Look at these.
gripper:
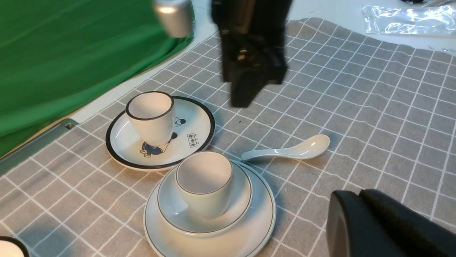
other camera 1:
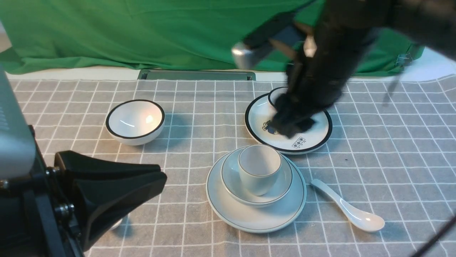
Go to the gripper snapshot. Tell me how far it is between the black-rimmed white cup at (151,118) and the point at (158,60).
About 330 mm
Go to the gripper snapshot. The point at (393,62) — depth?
About 742 mm
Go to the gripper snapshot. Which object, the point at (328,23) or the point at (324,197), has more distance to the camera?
The point at (328,23)
